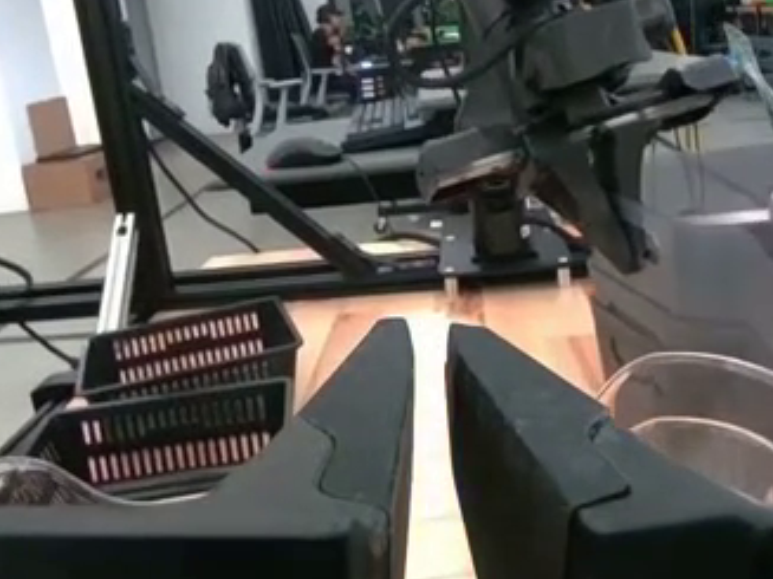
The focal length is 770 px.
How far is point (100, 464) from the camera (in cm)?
48.4
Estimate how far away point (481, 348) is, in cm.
9.2
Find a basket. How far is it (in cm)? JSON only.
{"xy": [218, 348], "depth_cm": 62.8}
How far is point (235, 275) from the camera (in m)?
0.862
